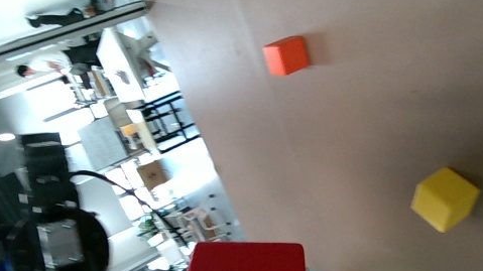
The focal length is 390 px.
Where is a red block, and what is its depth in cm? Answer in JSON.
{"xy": [286, 55], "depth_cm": 62.6}
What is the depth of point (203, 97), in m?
1.30
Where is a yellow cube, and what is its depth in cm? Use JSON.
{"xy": [444, 197], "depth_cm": 45.4}
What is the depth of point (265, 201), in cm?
122.3
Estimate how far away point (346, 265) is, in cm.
90.0
